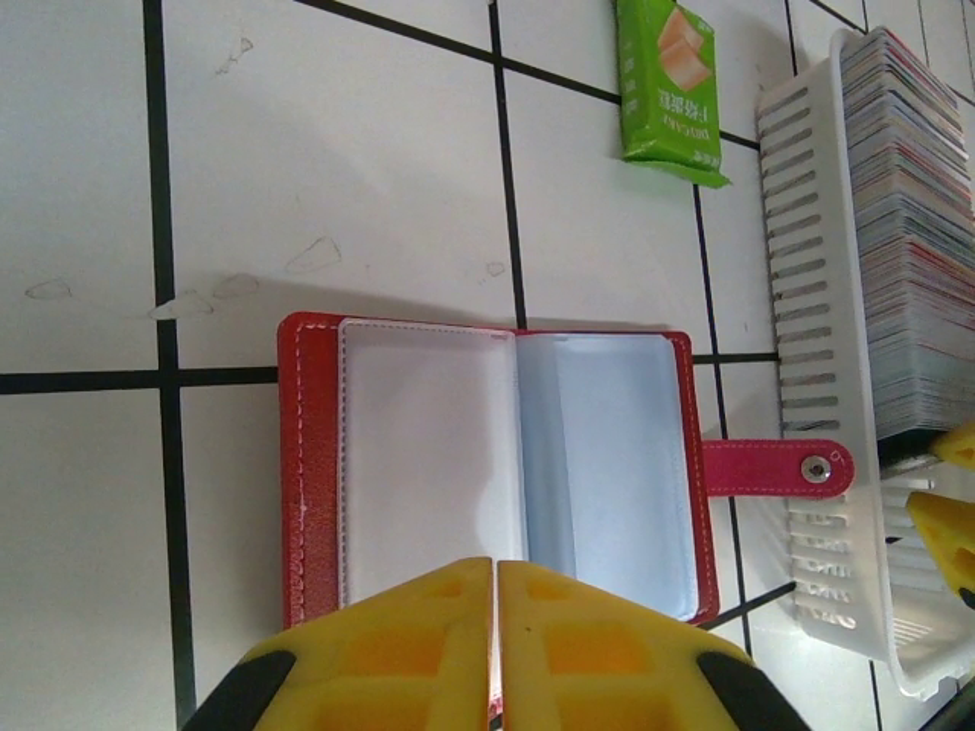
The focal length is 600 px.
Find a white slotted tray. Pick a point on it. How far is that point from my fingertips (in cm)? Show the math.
Where the fingertips would meet: at (493, 588), depth ≈ 9.4 cm
White slotted tray: at (872, 597), depth ≈ 22.4 cm
Forward = object depth - fingertip depth = 22.4 - 9.4 = 13.0 cm
Right of the fingertips ≈ 14.4 cm
Down from the fingertips ≈ 5.2 cm
Straight-line distance = √(forward² + right² + down²) = √(13.0² + 14.4² + 5.2²) = 20.1 cm
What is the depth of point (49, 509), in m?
0.116
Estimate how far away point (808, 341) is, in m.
0.253
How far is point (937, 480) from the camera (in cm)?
29.7
